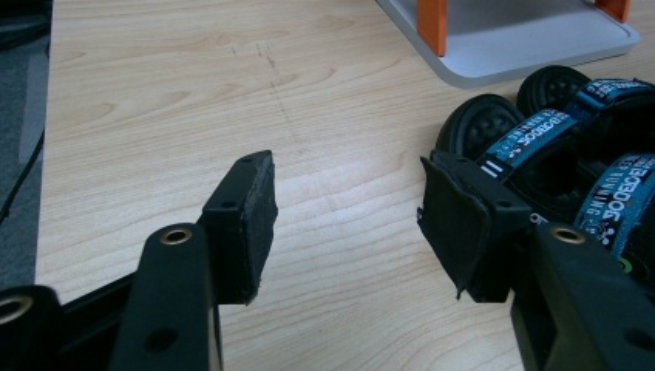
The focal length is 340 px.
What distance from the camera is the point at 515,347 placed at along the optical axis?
6.85 inches

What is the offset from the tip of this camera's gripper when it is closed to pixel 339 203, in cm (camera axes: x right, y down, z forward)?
(0.2, 1.6, 10.2)

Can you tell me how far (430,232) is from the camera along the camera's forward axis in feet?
0.36

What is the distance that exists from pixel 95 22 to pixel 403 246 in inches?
12.07

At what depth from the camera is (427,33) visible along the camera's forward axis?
0.952 ft

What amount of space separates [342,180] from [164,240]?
154 mm

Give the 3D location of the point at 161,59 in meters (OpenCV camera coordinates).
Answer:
(-0.131, -0.100, 0.263)

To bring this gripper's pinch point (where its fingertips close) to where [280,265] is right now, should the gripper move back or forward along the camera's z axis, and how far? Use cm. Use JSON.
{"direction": "forward", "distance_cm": 7.6}

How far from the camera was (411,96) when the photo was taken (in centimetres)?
27.3

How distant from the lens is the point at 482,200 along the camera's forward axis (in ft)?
0.27

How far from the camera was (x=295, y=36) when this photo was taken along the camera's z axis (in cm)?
29.9

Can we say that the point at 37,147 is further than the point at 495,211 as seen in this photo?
Yes

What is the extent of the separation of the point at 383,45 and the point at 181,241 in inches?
11.24

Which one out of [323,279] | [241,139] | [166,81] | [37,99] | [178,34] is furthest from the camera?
[37,99]

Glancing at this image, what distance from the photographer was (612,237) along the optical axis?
0.451 ft

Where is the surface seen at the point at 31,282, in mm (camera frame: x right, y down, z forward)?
(-678, 220, 762)

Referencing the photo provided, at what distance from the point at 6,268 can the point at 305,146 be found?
35.73 inches

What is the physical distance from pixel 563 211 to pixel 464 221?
11.9 centimetres

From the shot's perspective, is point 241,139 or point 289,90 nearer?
point 241,139

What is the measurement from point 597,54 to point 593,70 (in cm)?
1.7

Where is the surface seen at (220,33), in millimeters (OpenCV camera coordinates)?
(-93, -132, 290)

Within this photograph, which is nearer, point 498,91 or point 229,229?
point 229,229

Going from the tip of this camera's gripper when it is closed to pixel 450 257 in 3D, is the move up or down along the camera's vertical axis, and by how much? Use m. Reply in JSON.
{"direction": "down", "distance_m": 0.025}

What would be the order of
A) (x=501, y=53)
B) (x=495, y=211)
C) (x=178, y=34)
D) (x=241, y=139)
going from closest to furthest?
(x=495, y=211)
(x=241, y=139)
(x=178, y=34)
(x=501, y=53)

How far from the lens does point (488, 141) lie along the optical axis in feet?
0.69

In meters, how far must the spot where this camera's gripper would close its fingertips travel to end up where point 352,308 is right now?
0.10

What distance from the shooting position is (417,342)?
170 mm
